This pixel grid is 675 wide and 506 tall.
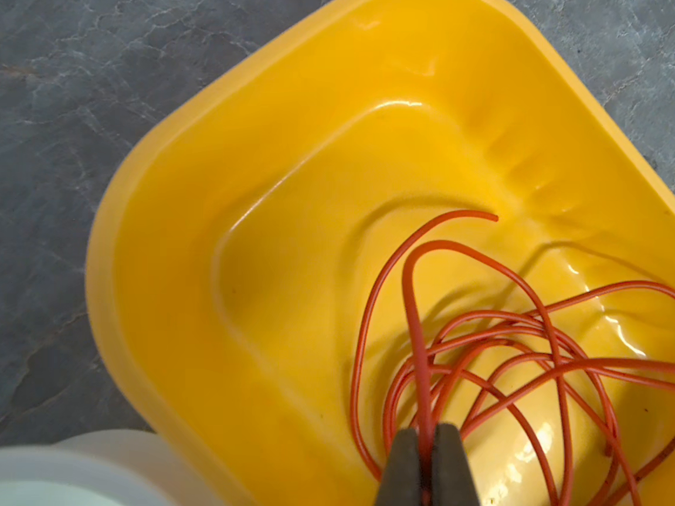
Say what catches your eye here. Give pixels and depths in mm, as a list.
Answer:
- yellow bin (139,222): 117 mm

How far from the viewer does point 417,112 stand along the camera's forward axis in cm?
18.5

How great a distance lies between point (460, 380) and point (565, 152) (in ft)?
0.340

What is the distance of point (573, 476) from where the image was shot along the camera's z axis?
17.5 centimetres

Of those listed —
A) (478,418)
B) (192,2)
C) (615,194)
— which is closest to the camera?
(615,194)

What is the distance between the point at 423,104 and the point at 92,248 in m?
0.140

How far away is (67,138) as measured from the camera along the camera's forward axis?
180 millimetres

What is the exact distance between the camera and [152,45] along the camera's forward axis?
0.186 m

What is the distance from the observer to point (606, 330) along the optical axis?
0.183 meters

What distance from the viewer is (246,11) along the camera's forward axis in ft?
0.627

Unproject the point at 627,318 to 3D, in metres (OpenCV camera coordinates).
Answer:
(0.148, 0.032, 0.179)

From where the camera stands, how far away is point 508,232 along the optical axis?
185mm

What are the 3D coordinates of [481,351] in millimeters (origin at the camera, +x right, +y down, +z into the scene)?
(66, 42, 174)

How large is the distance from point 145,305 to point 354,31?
102mm

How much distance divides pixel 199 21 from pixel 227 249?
0.099 metres

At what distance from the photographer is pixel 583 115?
0.131 metres

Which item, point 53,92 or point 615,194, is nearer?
point 615,194

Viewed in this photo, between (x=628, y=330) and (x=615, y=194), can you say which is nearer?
(x=615, y=194)
